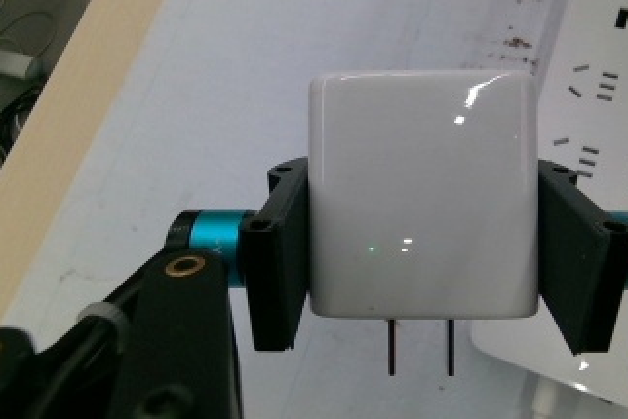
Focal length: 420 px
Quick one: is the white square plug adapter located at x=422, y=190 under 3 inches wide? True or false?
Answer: true
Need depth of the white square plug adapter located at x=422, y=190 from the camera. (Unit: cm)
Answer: 8.8 centimeters
